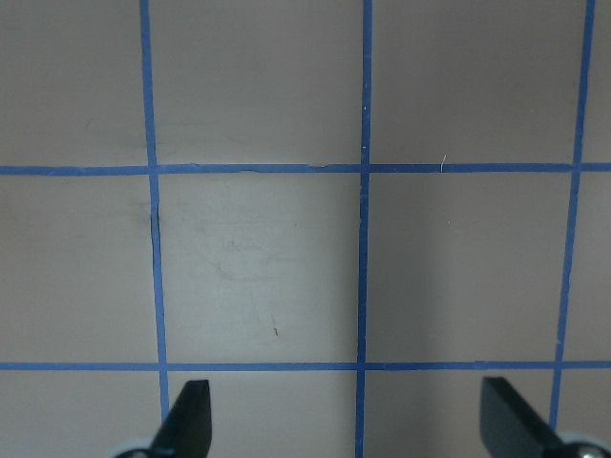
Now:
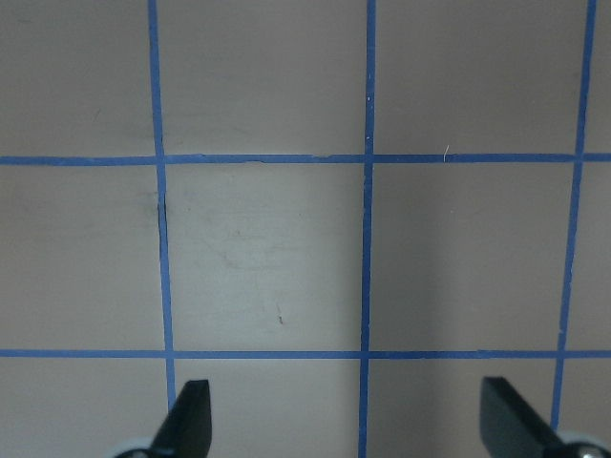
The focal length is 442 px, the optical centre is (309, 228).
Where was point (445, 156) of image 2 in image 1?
[442, 165]
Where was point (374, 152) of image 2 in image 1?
[371, 161]
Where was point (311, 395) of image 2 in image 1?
[307, 407]
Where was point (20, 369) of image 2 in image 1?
[10, 383]
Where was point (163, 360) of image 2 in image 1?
[156, 372]
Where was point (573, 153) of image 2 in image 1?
[570, 162]
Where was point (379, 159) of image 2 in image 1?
[375, 169]
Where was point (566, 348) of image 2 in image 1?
[564, 359]
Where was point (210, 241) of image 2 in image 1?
[204, 252]
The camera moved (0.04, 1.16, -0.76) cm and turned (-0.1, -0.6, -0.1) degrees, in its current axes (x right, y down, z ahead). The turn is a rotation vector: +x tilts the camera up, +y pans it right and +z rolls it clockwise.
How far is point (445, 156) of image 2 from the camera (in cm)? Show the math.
In image 1: (442, 165)
Lens distortion: small
Corrected for the turn = (442, 165) rotated by (0.1, 0.6, 0.1) degrees = (447, 164)
Disparity in y = 164 - 156 = 8 px, too small to triangulate
Depth: about 50.5 cm
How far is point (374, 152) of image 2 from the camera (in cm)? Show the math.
In image 1: (371, 161)
Lens distortion: small
Corrected for the turn = (371, 161) rotated by (0.1, 0.6, 0.1) degrees = (376, 160)
Disparity in y = 160 - 152 = 8 px, too small to triangulate
Depth: about 50.5 cm
